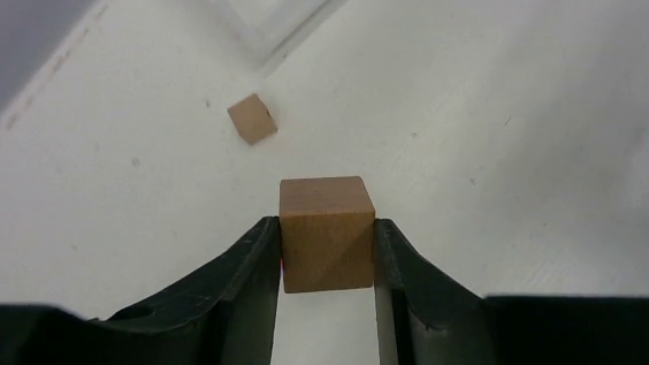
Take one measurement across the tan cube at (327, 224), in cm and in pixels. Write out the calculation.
Physical size ≈ 4.1 cm
Edges: (325, 179), (330, 289)
Size in the image = √((330 - 325)² + (289 - 179)²) = 110 px
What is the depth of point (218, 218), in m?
0.408
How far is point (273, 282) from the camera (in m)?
0.133
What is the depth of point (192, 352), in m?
0.071
